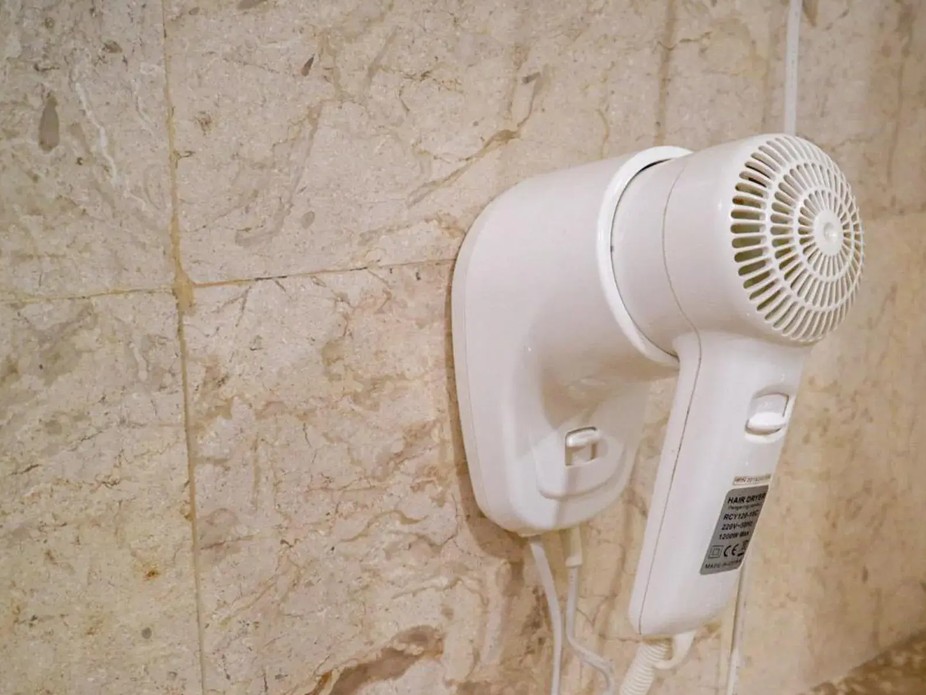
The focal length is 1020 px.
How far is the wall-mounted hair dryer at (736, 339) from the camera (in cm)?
49.0
